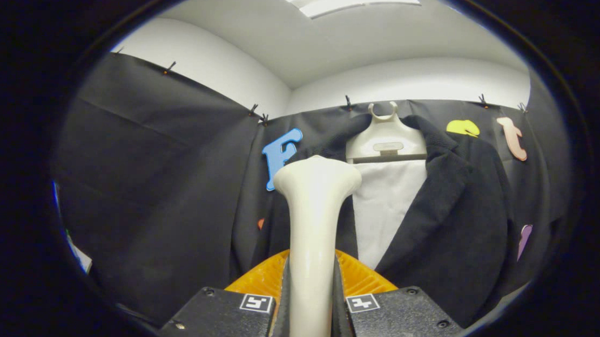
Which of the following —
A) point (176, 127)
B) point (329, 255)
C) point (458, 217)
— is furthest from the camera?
point (176, 127)

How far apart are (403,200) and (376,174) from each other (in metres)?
0.058

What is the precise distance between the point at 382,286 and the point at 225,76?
1.714 m

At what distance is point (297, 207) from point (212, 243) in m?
0.755

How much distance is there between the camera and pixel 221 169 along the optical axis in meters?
0.823

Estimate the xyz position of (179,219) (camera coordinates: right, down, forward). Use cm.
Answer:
(-53.1, 23.7, 58.3)

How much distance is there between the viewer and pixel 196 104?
75.1 cm

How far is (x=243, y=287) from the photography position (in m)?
0.073

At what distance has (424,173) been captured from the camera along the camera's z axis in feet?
0.598

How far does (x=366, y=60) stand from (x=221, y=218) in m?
2.098

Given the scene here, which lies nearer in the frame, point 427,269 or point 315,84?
point 427,269

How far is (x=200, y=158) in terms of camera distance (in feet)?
2.450

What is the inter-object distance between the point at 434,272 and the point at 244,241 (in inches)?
30.14

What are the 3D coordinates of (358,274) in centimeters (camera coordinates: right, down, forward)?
(3.7, 7.9, 8.8)

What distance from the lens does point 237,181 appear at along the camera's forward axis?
34.79 inches

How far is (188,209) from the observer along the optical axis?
636 millimetres

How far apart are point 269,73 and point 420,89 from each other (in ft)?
5.286

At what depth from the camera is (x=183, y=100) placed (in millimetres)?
681

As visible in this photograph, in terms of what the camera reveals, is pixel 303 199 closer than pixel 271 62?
Yes

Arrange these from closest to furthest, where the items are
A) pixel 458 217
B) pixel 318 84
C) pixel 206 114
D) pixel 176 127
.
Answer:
pixel 458 217 → pixel 176 127 → pixel 206 114 → pixel 318 84

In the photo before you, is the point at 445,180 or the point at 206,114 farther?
the point at 206,114

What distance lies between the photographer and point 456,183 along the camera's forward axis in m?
0.142

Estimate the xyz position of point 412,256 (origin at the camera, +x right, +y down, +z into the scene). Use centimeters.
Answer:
(12.4, 11.1, 13.7)
